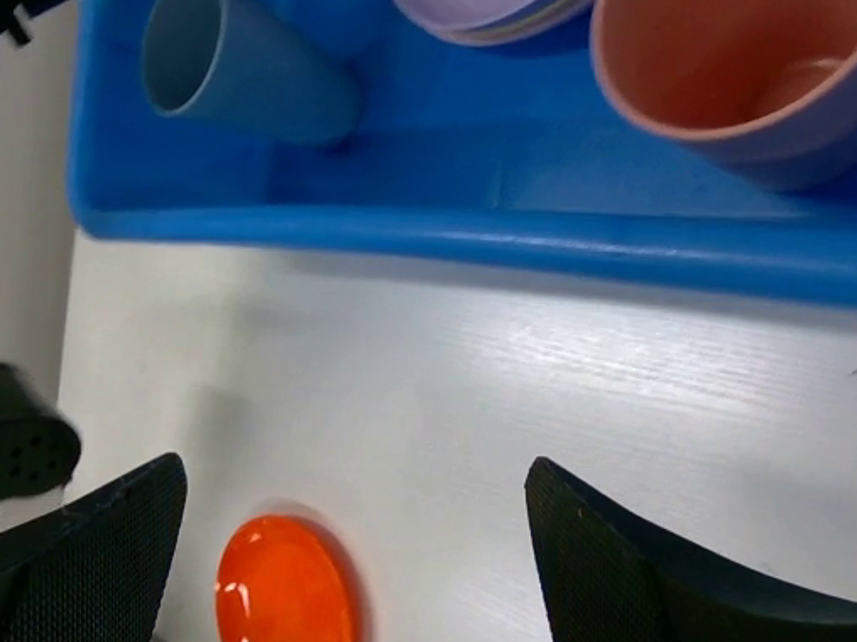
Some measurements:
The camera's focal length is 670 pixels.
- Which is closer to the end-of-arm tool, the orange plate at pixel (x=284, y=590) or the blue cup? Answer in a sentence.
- The answer is the blue cup.
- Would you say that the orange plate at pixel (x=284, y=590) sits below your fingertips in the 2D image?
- Yes.
